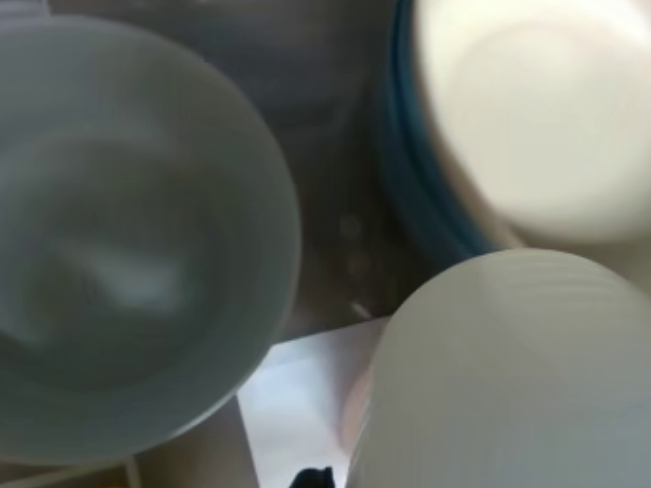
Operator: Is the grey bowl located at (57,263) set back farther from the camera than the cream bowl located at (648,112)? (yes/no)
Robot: no
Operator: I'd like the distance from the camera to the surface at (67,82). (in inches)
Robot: I'd say 7.5 in.
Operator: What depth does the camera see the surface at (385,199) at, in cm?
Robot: I'd say 24.9 cm.
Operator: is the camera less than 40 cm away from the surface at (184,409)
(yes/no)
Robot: yes
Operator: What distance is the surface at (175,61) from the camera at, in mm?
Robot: Around 183 mm.
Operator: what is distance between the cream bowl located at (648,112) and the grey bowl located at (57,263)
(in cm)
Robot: The distance is about 23.2 cm.
